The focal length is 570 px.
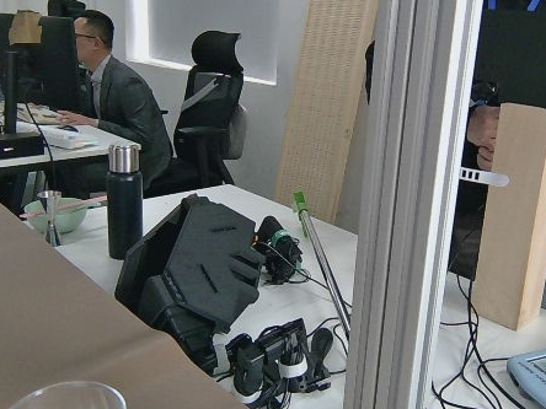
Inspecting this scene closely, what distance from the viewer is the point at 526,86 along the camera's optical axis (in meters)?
0.896

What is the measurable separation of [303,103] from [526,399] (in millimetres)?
2248

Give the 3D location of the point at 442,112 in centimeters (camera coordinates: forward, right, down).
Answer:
(35.0, 10.7, -5.8)

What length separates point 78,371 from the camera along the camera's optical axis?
27.05 inches

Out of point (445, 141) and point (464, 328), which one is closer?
point (445, 141)

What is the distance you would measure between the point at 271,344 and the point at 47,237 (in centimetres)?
75.0

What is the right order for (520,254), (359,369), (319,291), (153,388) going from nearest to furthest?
(359,369) < (153,388) < (520,254) < (319,291)

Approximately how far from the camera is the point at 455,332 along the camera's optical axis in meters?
0.979

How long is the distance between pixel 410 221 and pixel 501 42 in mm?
665

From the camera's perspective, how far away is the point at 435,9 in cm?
34.3

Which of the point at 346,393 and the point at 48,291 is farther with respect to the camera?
the point at 48,291

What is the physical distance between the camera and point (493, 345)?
0.947m

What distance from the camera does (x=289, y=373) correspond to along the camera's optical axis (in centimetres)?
74.5

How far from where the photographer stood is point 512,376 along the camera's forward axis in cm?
83.9

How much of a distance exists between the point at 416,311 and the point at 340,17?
2479 millimetres

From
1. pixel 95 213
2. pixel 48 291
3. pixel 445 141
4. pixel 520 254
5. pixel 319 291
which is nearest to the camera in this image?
pixel 445 141

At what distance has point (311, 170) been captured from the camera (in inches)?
114.53

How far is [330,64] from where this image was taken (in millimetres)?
2734

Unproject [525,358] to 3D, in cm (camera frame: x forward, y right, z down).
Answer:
(85.5, 38.8, 23.7)

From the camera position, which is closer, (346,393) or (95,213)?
(346,393)

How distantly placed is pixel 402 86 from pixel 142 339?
51.9 centimetres

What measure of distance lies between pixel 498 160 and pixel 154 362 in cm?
65.6

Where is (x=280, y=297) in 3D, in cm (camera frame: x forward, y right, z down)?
(108.1, 1.6, 17.6)
